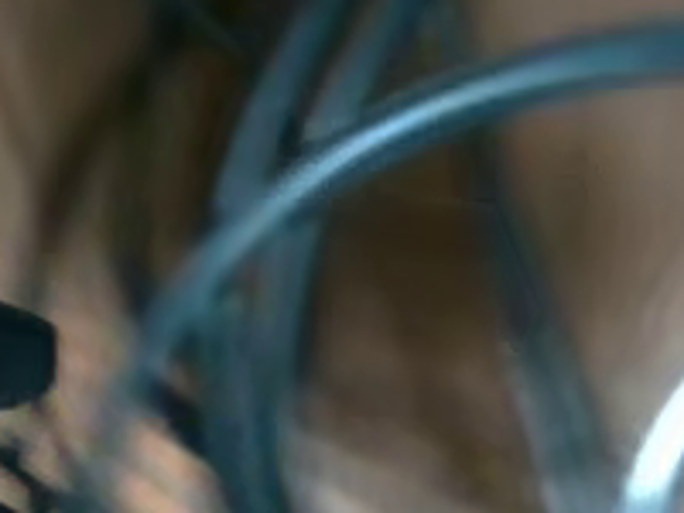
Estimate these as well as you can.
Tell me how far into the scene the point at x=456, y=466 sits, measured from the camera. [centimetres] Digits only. 20.7
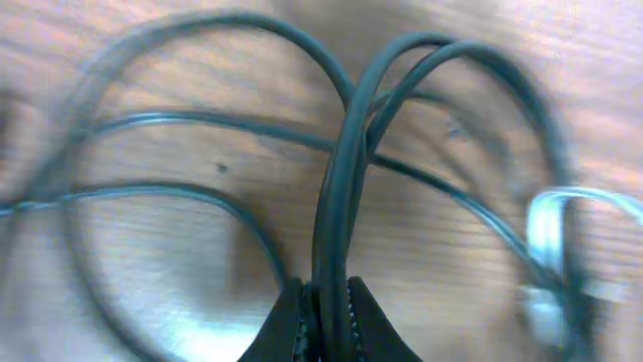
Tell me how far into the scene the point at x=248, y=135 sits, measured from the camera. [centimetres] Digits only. 14.1
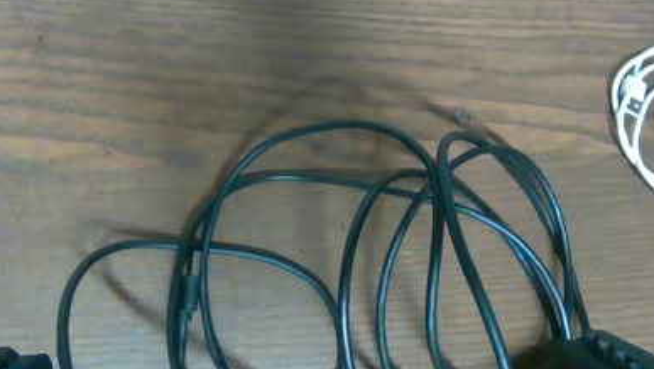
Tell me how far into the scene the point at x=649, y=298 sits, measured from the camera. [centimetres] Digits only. 32.9
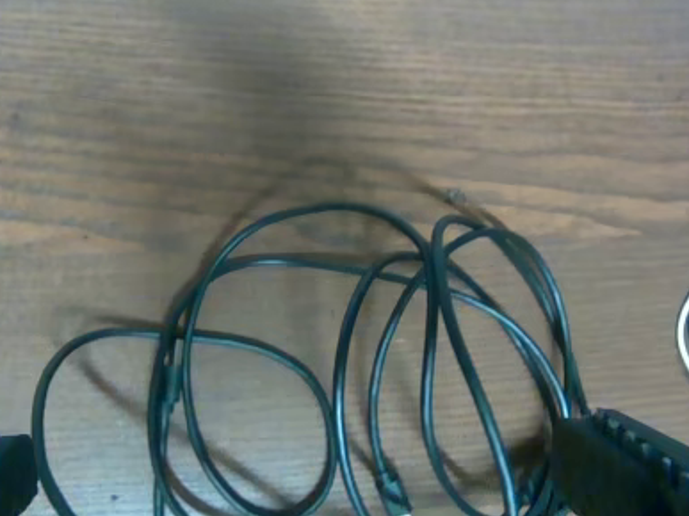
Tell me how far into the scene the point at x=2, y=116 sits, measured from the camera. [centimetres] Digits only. 28.1
